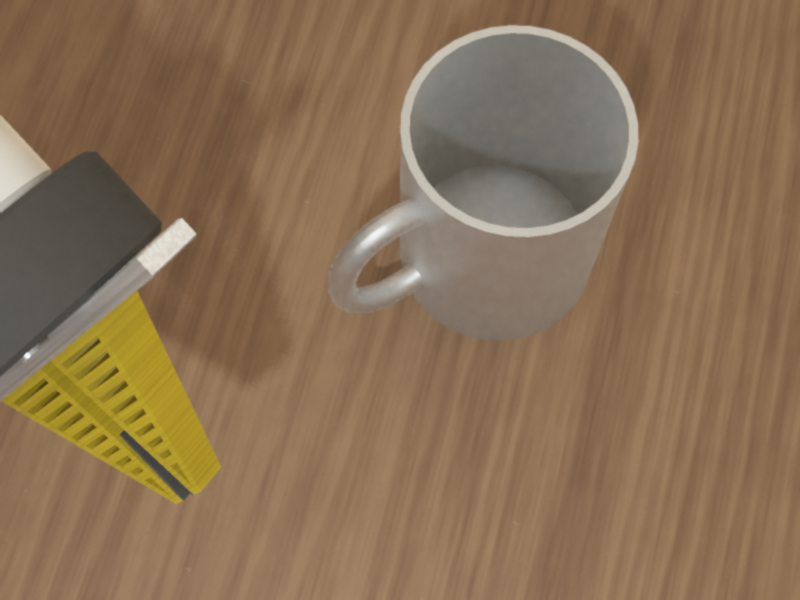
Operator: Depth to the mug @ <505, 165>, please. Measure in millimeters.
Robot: From where the picture was taken, the mug @ <505, 165> is about 512mm away.
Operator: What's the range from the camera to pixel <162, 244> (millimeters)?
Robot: The estimated depth of pixel <162, 244> from the camera is 290mm.
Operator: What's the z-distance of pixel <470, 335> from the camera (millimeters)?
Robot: From the lens, pixel <470, 335> is about 490mm away.
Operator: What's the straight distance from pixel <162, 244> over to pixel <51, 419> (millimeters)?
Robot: The actual distance between pixel <162, 244> and pixel <51, 419> is close to 88mm.
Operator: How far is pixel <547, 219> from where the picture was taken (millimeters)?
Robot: Relative to the camera, pixel <547, 219> sits at a depth of 505mm.
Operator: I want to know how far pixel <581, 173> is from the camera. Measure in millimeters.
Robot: The distance from the camera to pixel <581, 173> is 479mm.
